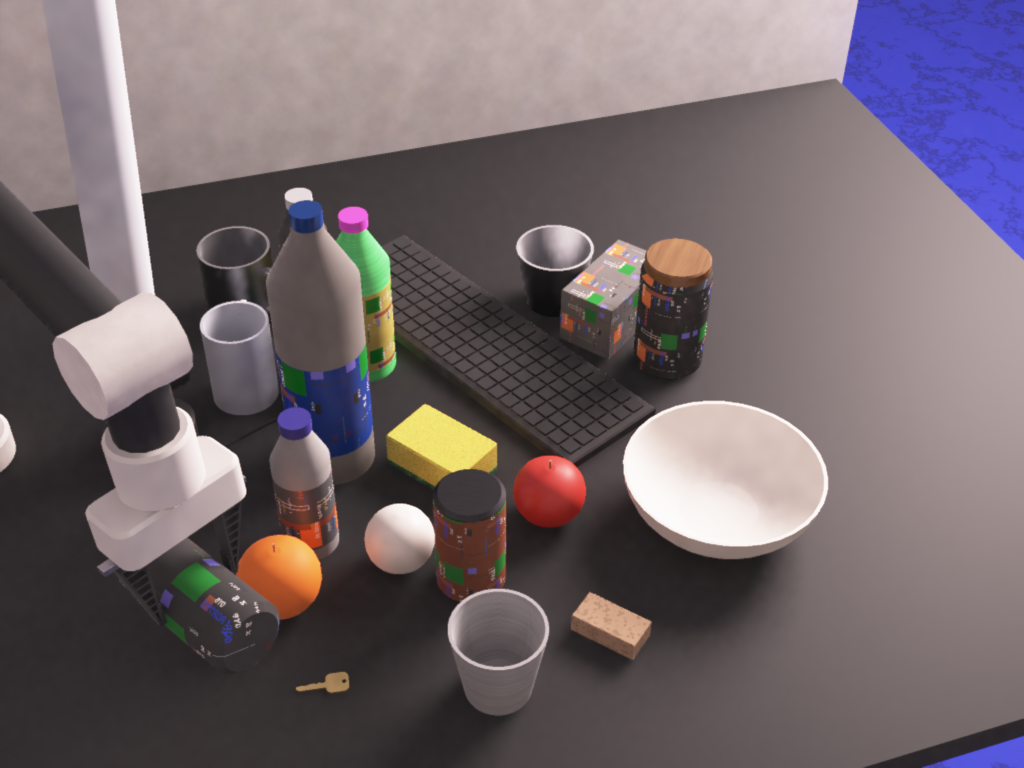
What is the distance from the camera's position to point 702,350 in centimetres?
150.1

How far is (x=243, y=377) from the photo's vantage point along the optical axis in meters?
1.42

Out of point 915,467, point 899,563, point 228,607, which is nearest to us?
point 228,607

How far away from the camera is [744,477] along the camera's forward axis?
1.38 m

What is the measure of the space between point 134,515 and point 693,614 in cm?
53.8

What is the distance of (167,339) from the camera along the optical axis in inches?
36.12

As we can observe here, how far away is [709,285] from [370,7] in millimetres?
610

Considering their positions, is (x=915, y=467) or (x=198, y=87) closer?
(x=915, y=467)

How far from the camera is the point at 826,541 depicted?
4.348 feet

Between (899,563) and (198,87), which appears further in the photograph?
(198,87)

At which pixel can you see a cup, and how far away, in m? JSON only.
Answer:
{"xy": [498, 643], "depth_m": 1.201}

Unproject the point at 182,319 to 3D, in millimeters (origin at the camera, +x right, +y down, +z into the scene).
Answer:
(-389, -76, 1578)

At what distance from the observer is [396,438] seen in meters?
1.37

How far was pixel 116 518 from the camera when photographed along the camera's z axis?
0.98 metres

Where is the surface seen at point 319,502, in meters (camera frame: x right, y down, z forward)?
(-0.181, 0.111, 1.254)

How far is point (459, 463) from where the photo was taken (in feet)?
4.41

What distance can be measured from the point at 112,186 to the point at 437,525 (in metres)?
0.41

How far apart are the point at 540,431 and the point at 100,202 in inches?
20.09
